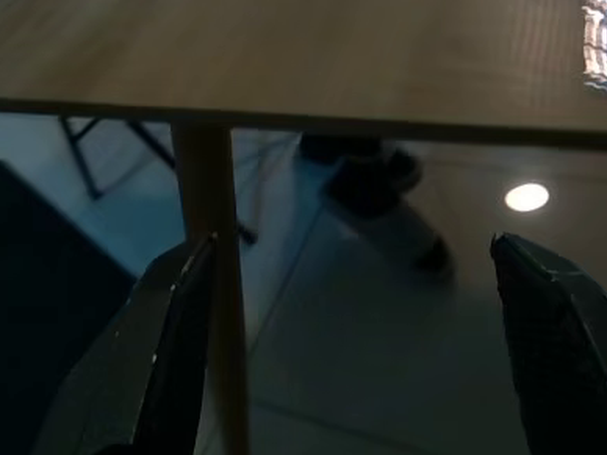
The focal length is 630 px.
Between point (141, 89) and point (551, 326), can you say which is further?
point (141, 89)

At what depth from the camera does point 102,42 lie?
1.146 ft

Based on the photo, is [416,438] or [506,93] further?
[416,438]

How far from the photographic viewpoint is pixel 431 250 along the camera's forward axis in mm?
991

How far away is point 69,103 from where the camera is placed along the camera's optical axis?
31.6 cm

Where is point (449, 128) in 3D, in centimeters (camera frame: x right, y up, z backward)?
(5.7, 3.9, -24.4)

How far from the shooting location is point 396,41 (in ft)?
0.945

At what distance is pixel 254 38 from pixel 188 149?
175mm

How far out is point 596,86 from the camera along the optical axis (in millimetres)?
235

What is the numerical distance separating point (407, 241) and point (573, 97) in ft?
2.470

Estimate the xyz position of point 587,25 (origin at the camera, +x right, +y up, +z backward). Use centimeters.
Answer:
(12.2, 8.6, -26.1)

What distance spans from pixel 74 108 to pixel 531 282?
278 mm

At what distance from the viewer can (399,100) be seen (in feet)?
0.848

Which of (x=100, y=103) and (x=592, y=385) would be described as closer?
(x=592, y=385)

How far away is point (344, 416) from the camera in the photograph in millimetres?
907

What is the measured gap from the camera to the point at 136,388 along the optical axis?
0.072 m

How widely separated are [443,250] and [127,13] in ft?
2.438

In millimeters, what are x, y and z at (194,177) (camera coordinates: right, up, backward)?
(-85, 39, -491)

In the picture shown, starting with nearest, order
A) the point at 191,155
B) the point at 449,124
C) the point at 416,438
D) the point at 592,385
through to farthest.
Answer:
the point at 592,385
the point at 449,124
the point at 191,155
the point at 416,438

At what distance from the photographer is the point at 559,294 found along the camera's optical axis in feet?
0.285

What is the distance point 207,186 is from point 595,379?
439 mm

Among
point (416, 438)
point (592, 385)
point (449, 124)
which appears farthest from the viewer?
point (416, 438)

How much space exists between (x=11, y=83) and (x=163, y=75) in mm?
97
